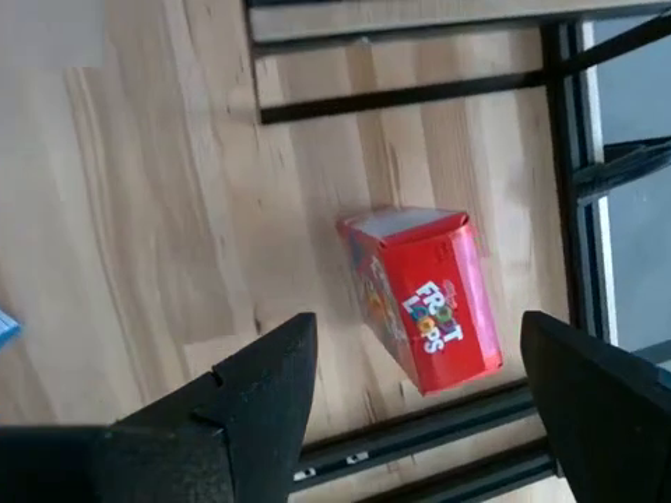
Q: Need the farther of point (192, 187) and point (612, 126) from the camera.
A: point (612, 126)
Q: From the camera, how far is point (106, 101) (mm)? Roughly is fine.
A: approx. 272 mm
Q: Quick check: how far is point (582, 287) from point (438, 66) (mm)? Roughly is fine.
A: approx. 191 mm
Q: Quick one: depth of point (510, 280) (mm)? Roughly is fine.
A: approx. 326 mm
